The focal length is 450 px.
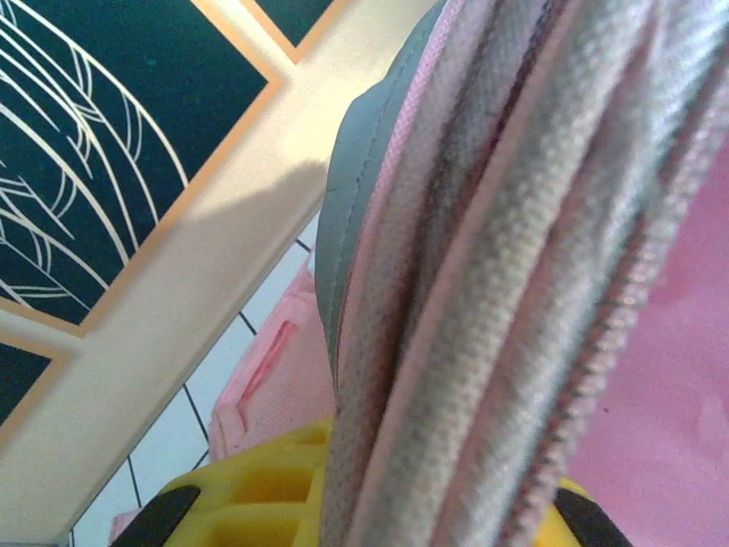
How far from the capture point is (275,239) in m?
0.512

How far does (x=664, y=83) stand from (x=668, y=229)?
0.048 ft

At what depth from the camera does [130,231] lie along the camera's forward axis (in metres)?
0.433

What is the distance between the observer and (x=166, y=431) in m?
0.467

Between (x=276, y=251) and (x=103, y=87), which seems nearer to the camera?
(x=103, y=87)

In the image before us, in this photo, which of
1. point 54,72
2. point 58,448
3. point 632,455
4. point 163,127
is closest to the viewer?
point 632,455

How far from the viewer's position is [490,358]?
0.154 ft

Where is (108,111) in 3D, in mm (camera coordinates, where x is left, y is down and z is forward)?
(218, -142, 384)

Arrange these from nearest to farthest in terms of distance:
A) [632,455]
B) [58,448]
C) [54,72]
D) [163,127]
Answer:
[632,455] < [54,72] < [163,127] < [58,448]

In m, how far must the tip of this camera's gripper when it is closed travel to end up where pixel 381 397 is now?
0.043

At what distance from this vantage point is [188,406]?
1.533ft

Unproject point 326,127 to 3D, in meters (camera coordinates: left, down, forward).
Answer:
(0.040, -0.163, 0.494)

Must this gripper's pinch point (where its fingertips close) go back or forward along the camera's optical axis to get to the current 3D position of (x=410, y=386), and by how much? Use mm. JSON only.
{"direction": "back", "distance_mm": 43}

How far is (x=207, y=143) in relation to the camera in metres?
0.437

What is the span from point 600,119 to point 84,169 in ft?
1.458

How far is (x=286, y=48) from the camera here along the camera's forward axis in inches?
17.35

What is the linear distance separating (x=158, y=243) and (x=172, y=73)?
0.161m

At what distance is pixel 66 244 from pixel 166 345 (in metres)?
0.150

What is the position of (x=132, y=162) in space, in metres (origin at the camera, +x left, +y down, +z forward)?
(0.210, -0.104, 0.409)

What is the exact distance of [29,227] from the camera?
1.270 feet

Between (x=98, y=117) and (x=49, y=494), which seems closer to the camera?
(x=98, y=117)

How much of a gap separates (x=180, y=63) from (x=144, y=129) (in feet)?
0.221

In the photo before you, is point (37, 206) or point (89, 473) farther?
point (89, 473)

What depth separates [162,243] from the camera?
453 millimetres

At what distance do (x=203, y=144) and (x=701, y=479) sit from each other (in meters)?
0.439

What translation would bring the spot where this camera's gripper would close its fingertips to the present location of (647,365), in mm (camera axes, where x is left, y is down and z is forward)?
(-98, -3, 61)

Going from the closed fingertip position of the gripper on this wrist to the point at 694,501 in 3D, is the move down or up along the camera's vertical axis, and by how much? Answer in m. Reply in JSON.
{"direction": "down", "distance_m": 0.035}
